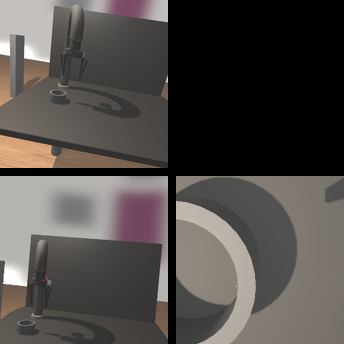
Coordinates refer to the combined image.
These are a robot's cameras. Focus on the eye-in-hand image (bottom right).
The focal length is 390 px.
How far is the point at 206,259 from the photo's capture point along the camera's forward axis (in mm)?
274

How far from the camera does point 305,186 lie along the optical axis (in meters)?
0.259

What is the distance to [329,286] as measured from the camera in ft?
0.894

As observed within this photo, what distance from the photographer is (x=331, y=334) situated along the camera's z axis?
280 mm

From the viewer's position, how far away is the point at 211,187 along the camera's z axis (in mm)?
263
